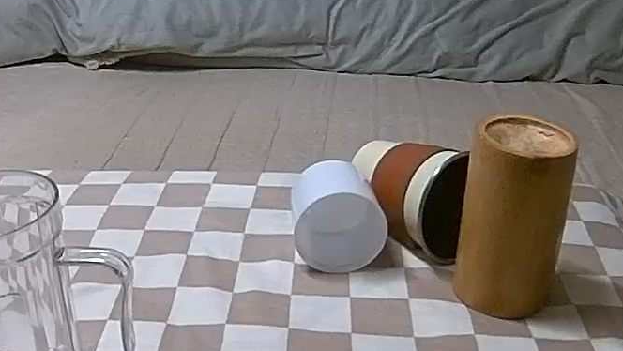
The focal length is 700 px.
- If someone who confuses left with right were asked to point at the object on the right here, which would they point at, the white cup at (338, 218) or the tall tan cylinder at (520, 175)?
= the white cup
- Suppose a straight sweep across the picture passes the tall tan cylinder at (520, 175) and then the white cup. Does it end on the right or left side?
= left
